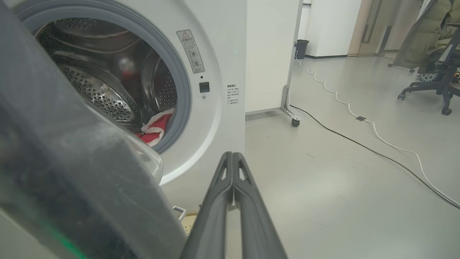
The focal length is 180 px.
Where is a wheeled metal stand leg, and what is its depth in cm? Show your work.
Pixel: (285, 109)
Edge pixels: (282, 93), (295, 126)
Apparent size = sqrt((295 - 282)**2 + (126 - 93)**2) = 35 px
Actual size ~ 23.0 cm
Distance = focal length * actual size / apparent size = 180 * 23.0 / 35 = 118.3 cm
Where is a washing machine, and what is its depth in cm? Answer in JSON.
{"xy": [182, 35], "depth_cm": 29.9}
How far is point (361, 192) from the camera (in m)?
0.663
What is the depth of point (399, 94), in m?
1.517
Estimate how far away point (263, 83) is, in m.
1.035
